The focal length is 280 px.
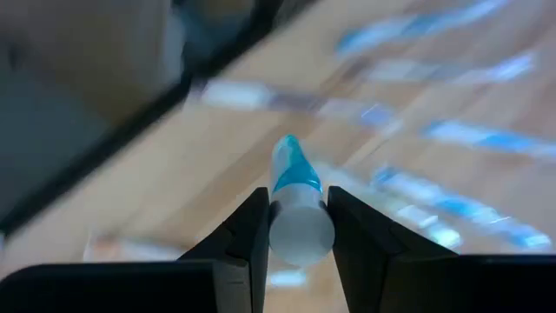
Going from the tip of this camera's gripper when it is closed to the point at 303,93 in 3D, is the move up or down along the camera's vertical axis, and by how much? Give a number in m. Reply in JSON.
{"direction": "up", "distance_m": 0.077}

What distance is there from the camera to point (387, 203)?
285 mm

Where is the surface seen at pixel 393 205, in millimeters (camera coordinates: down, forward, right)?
(53, 286, 119)

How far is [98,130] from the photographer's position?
25.2 cm

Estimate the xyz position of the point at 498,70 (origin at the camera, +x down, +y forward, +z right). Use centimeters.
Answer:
(-9.3, 31.5, 25.1)

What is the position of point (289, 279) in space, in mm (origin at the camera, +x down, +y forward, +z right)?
(122, 271, 13)

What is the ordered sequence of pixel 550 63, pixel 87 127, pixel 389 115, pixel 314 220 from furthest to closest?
1. pixel 550 63
2. pixel 389 115
3. pixel 87 127
4. pixel 314 220

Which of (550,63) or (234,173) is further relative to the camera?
(550,63)

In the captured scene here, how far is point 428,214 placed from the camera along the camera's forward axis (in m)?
0.29

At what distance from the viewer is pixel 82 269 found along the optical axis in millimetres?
34

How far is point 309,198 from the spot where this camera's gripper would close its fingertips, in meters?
0.02

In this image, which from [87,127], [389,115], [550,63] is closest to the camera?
[87,127]

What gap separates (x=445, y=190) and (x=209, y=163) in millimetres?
245

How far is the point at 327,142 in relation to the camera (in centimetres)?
27.9

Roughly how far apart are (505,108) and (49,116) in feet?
1.53

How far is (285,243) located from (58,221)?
0.26 m

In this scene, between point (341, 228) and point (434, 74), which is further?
point (434, 74)

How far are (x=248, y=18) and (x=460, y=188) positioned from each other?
280 mm

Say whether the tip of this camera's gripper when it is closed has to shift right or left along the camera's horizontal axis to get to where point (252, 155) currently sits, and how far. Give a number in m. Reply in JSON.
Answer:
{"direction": "left", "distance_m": 0.033}

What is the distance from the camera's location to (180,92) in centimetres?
26.0

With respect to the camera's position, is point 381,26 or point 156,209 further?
point 381,26

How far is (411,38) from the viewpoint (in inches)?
11.71

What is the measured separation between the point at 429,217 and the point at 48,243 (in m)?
0.36

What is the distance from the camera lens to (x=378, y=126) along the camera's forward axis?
28.8 cm

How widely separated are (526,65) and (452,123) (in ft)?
0.41

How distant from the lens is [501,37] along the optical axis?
319 mm

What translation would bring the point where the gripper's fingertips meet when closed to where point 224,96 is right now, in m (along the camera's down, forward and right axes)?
(-0.071, 0.156, -0.059)
